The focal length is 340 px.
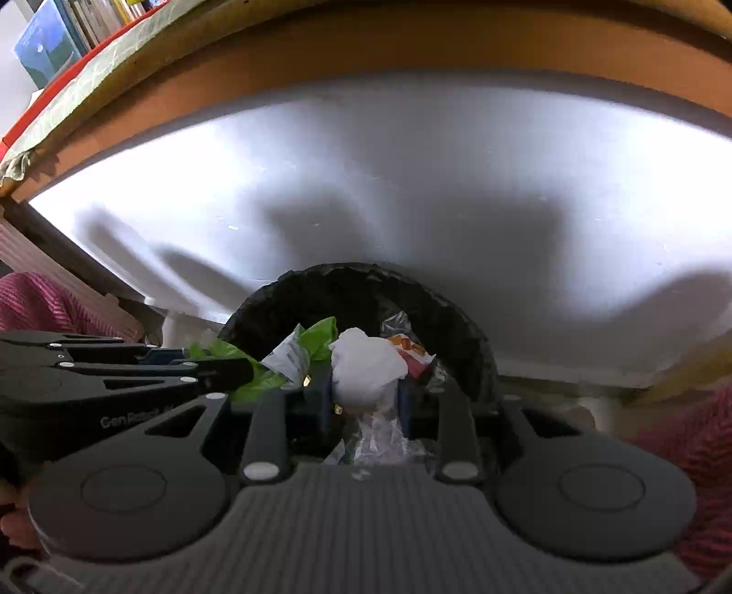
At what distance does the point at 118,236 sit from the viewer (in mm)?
496

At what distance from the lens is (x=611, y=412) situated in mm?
449

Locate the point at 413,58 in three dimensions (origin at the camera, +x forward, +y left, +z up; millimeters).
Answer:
(128, -23, 106)

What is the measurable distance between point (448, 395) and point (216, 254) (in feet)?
1.39

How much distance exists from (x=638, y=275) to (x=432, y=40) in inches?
10.51

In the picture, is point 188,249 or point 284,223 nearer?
point 284,223

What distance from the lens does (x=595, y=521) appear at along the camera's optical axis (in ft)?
0.12

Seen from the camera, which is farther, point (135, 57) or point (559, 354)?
point (559, 354)

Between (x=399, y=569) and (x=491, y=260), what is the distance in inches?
11.17

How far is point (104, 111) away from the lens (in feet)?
0.62

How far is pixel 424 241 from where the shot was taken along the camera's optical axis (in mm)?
294

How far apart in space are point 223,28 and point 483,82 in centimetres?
13.3

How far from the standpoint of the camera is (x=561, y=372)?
0.45 meters

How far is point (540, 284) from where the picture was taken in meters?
0.29

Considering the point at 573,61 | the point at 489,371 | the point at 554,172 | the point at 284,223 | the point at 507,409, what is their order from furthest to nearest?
the point at 284,223
the point at 489,371
the point at 554,172
the point at 573,61
the point at 507,409

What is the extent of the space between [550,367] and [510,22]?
1.582 ft

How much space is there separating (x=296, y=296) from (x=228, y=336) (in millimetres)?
84

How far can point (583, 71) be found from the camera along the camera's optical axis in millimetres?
102

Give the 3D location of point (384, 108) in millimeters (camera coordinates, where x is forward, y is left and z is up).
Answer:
(184, -14, 109)

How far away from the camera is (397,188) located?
0.801ft

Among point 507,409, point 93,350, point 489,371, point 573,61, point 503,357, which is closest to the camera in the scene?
point 507,409

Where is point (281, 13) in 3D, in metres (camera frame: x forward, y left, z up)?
(0.107, 0.034, 0.119)

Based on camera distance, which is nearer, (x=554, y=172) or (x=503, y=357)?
(x=554, y=172)
